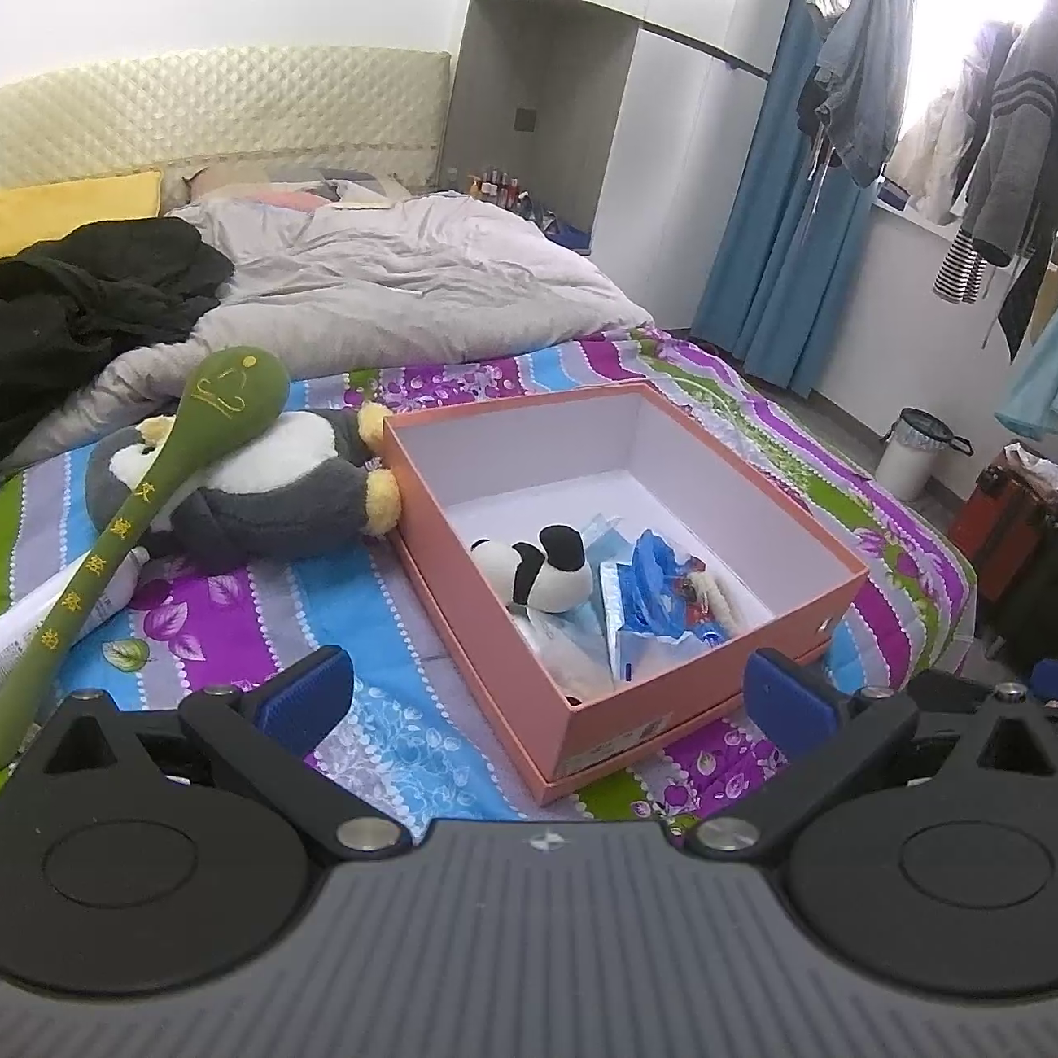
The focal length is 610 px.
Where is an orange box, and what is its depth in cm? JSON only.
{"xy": [512, 468], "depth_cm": 65.8}
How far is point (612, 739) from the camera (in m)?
0.38
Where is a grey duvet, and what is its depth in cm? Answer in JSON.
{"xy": [435, 277], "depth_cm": 100.5}
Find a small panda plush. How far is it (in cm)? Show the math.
Position in the image: (548, 578)
Opposite edges: (527, 542), (540, 610)
Size in the image = sqrt((540 - 527)**2 + (610 - 542)**2) = 69 px
Physical size ~ 5.7 cm
Distance from the camera = focal length * physical size / size in the image = 610 * 5.7 / 69 = 50.4 cm
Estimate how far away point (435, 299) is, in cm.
95.2
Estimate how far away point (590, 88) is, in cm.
176.4
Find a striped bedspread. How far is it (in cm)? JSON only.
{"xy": [413, 747], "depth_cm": 40.3}
